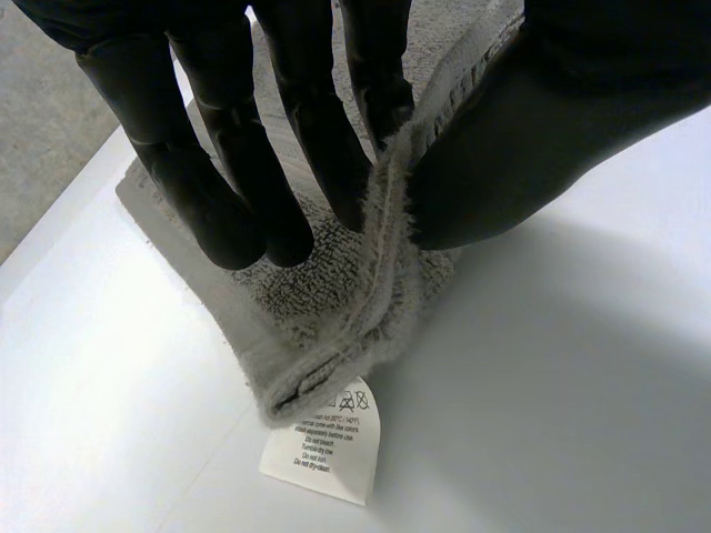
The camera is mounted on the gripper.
Q1. Nearer to camera: the spot at 78,162, or the spot at 148,430?
A1. The spot at 148,430.

Q2. How far is the spot at 69,272 from me, looking through this camera (millimeters)?
A2. 359 mm.

Q3. Along the viewing direction, how far away is the spot at 68,117 (millimeters)?
A3. 537 mm.

Q4. From the camera, how far is the spot at 58,371 (millimeters)?
A4. 272 mm.

Q5. What is the depth value of the spot at 63,278 (millimeters)?
A5. 360 mm.

